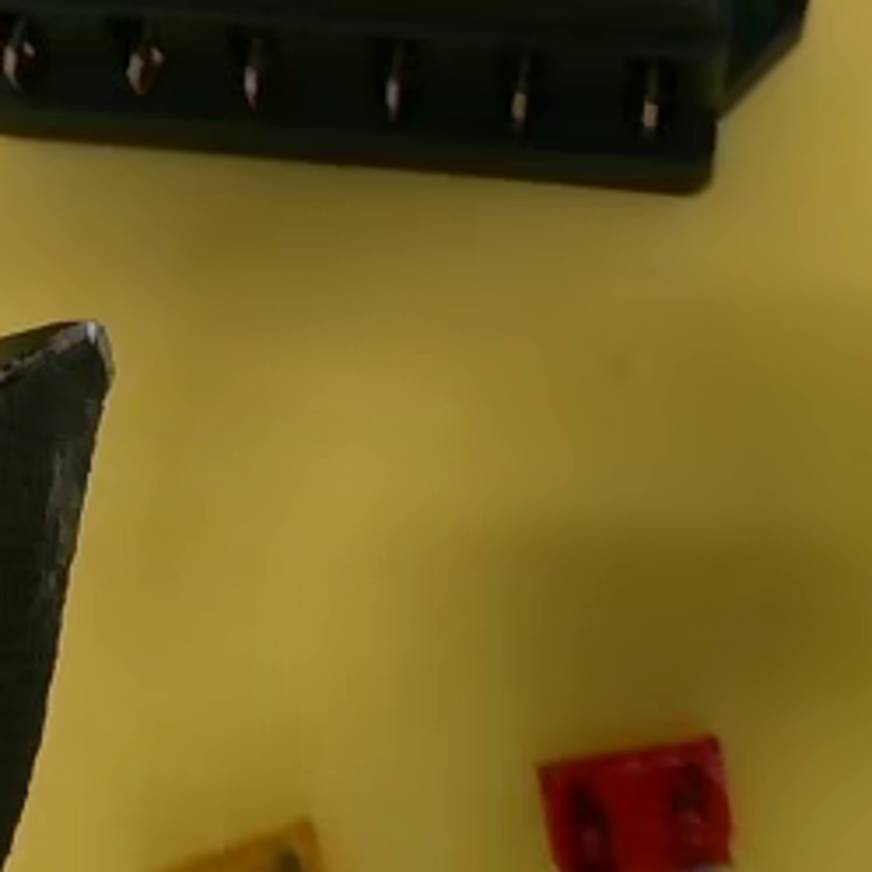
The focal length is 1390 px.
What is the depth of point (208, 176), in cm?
17.2
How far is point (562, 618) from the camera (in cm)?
14.4
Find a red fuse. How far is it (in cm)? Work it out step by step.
Pixel: (639, 814)
Endpoints: (557, 867), (730, 839)
Size in the image = sqrt((730 - 557)^2 + (867 - 839)^2) = 175 px
Real size ≈ 1.7 cm
Distance from the camera = focal length * real size / size in the image = 1390 * 1.7 / 175 = 13.5 cm
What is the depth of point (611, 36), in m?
0.15
